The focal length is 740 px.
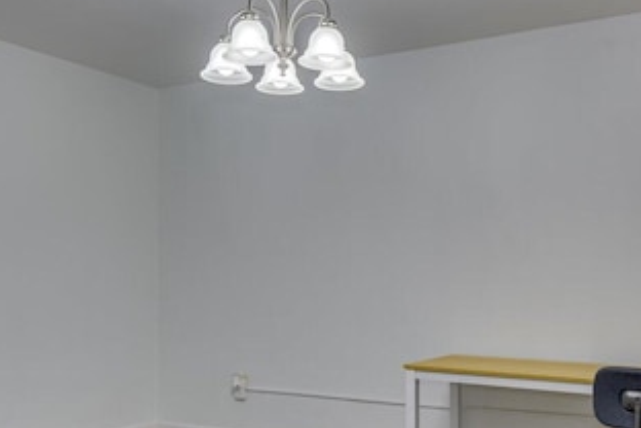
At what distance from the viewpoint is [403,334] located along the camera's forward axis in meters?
4.46

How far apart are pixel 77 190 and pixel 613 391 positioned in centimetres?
363

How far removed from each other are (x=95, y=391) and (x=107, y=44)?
2273mm

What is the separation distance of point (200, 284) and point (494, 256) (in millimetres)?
2190

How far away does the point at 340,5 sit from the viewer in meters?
3.86

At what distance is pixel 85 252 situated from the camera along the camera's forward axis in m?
5.09

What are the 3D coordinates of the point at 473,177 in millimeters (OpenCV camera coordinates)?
(896, -205, 4301)

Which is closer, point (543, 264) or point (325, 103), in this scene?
point (543, 264)

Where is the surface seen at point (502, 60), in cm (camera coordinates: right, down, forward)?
(105, -87, 426)

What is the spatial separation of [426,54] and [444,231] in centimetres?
107

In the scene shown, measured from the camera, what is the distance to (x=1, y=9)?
4.07 meters

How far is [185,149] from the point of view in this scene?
18.0 ft

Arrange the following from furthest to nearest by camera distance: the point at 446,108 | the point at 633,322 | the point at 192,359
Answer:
1. the point at 192,359
2. the point at 446,108
3. the point at 633,322

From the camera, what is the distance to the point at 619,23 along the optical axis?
393cm

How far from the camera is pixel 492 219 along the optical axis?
4.23 metres

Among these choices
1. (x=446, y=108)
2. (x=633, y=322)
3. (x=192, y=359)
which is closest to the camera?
(x=633, y=322)

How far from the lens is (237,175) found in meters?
5.22

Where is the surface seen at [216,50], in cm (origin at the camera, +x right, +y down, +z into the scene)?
(-35, -55, 262)

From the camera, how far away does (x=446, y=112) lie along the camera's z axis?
4.42 metres

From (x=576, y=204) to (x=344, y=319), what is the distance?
63.3 inches

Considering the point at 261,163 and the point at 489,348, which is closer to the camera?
the point at 489,348

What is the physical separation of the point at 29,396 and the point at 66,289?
2.34ft

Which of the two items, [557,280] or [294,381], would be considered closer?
[557,280]
